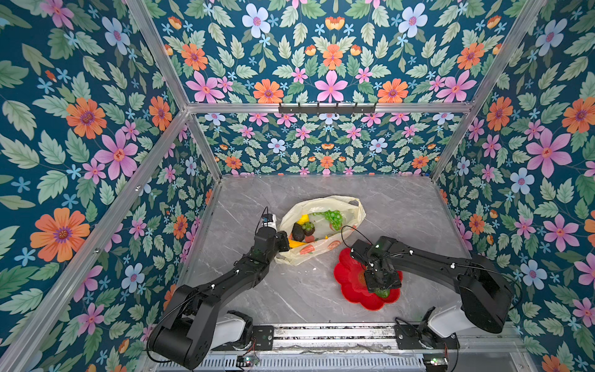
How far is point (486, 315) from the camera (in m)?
0.437
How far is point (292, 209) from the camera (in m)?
0.920
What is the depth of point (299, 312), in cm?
81.3
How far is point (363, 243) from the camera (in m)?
0.709
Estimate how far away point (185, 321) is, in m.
0.451
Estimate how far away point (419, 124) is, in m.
1.041
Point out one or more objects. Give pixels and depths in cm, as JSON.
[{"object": "aluminium mounting rail", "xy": [290, 348], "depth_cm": 73.7}, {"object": "black hook rail", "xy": [318, 109], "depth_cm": 93.9}]
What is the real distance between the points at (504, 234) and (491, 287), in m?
0.485
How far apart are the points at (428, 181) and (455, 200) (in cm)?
17.7
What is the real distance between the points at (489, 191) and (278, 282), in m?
0.900
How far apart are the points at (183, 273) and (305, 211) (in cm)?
57.5
